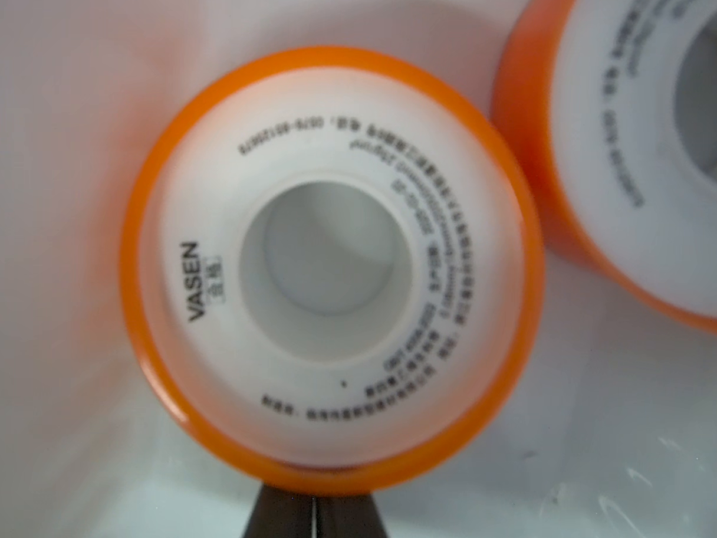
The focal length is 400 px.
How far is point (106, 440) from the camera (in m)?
0.11
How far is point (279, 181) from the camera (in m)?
0.07
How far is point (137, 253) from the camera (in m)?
0.07
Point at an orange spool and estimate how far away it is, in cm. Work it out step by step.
Pixel: (259, 426)
Edges: (152, 151), (510, 390)
Size in pixels = sqrt((510 - 152)^2 + (390 - 151)^2) = 430 px
Real size: about 7.2 cm
Depth = focal length * real size / size in pixels = 400 * 7.2 / 430 = 6.7 cm
